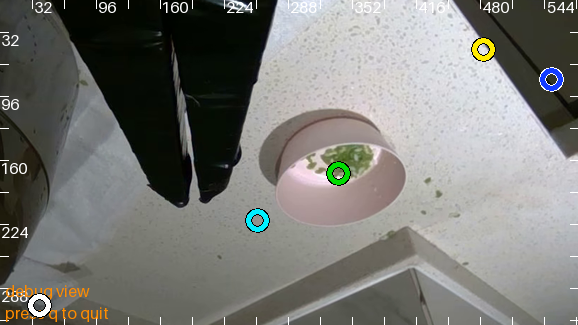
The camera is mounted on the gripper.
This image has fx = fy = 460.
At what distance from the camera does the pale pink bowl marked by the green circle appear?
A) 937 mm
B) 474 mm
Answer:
B) 474 mm
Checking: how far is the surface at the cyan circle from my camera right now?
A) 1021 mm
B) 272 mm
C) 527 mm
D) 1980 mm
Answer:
C) 527 mm
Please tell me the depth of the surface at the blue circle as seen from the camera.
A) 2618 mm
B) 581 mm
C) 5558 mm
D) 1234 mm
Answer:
B) 581 mm
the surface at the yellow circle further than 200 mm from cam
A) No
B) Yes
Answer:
B) Yes
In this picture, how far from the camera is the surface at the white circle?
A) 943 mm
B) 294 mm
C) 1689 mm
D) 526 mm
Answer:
D) 526 mm
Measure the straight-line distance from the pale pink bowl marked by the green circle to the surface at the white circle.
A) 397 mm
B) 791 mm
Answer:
A) 397 mm
